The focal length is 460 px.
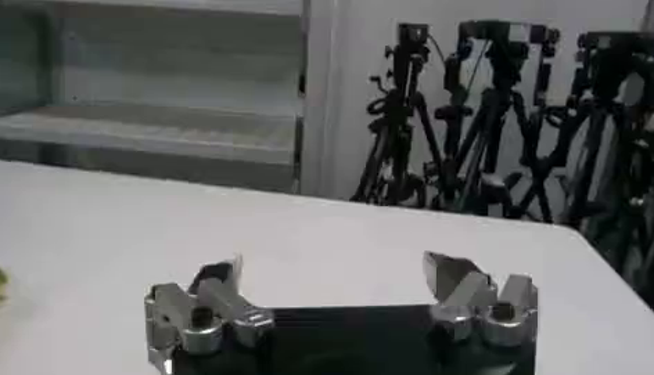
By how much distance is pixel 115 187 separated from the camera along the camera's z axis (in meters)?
0.669

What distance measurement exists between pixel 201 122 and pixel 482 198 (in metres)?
0.850

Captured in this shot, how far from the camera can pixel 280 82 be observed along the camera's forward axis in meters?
1.472

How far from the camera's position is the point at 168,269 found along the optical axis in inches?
18.92

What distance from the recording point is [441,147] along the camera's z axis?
1.404 metres

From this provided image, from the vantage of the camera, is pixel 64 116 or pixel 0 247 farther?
pixel 64 116

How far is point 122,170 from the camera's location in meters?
1.603

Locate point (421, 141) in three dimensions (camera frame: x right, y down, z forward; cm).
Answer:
(28.5, -13.8, 137.4)

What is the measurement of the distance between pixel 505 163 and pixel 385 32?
1.929 feet

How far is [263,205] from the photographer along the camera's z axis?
644 millimetres

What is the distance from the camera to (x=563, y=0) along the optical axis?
149.4cm

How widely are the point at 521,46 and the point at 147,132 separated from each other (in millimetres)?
1019

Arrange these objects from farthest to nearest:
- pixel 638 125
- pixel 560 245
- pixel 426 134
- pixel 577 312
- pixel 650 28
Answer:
1. pixel 650 28
2. pixel 426 134
3. pixel 638 125
4. pixel 560 245
5. pixel 577 312

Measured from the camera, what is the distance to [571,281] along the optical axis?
0.512 meters

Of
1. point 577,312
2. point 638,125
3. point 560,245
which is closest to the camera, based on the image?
point 577,312

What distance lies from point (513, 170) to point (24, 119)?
4.854 ft

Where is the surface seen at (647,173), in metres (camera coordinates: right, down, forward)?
(0.789, -0.034, 1.116)

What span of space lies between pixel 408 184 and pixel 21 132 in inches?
41.07

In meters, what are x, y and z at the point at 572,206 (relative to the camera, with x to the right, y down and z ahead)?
(0.635, 0.049, 1.179)

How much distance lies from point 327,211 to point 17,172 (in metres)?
0.488

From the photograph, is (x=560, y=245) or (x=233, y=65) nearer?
(x=560, y=245)

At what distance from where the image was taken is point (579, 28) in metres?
1.521
